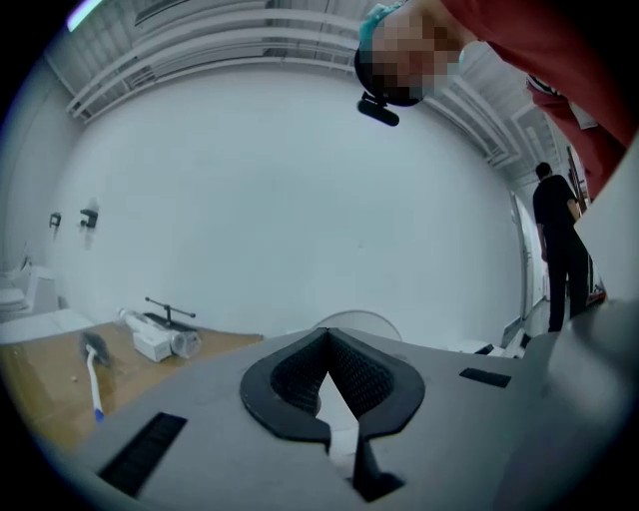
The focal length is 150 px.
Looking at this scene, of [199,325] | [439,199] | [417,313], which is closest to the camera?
[199,325]

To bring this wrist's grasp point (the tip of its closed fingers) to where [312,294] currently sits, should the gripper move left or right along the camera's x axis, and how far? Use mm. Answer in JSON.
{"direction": "left", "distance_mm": 50}

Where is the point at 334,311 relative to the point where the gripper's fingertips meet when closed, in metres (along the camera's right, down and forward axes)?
(0.042, 0.180, 0.477)

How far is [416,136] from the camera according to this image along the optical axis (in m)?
0.883

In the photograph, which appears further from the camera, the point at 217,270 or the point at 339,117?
the point at 339,117

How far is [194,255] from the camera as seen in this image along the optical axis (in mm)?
499

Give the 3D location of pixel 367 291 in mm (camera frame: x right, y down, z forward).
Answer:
(197, 163, 629)

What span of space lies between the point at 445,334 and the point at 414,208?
0.782 meters

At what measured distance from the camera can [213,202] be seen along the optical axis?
1.773ft

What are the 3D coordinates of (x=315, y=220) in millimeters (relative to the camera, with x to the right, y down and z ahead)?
(-33, -146, 623)

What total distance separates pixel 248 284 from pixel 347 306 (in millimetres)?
408

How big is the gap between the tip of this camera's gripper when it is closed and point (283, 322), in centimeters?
50.6

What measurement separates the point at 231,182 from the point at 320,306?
664 millimetres

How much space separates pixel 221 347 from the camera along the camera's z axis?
15.03 inches

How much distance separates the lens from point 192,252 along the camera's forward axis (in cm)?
49.9

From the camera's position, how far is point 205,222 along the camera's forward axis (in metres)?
0.524

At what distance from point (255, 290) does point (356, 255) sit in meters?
0.440

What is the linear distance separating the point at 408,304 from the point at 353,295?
30.6cm

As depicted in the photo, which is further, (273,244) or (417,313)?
(417,313)

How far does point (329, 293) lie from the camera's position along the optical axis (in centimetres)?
59.4

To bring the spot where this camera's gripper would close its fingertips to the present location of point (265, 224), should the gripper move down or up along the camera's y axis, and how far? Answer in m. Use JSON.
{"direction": "up", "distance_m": 0.177}

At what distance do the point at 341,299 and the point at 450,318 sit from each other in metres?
0.739

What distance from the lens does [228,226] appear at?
21.42 inches

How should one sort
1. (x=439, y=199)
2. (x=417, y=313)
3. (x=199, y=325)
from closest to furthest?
(x=199, y=325), (x=417, y=313), (x=439, y=199)

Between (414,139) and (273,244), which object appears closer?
(273,244)

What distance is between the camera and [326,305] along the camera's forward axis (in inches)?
23.01

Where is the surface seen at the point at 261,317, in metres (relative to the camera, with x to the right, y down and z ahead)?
(-0.236, 0.242, 0.526)
